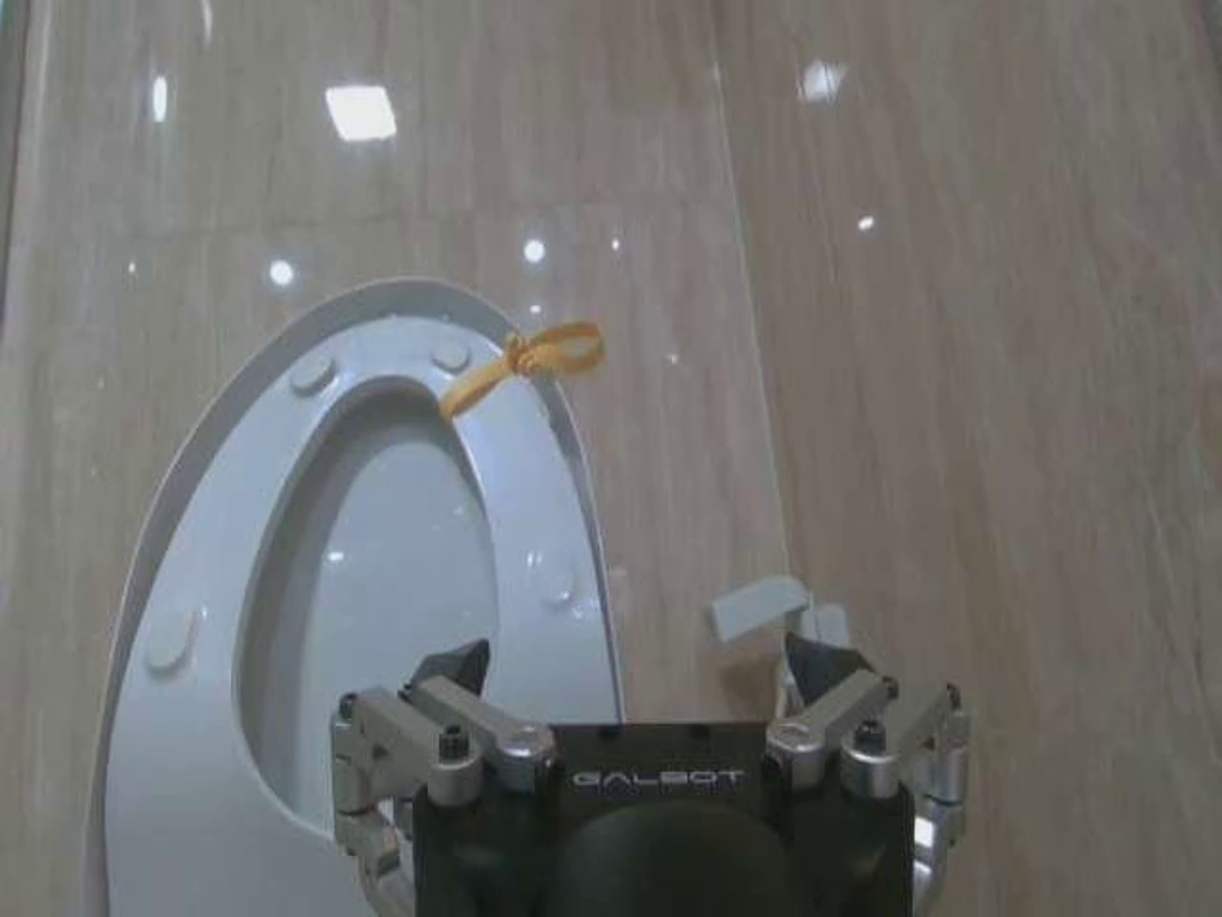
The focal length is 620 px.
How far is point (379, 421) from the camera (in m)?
0.587
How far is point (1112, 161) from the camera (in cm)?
33.3
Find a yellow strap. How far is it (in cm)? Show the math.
Position in the image: (545, 352)
Opposite edges: (450, 387), (599, 333)
Apparent size = √((599 − 450)² + (387 − 333)²) = 158 px
Physical size ≈ 14.3 cm
Depth = focal length × physical size / apparent size = 620 × 14.3 / 158 = 56.1 cm
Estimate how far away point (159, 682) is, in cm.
44.2
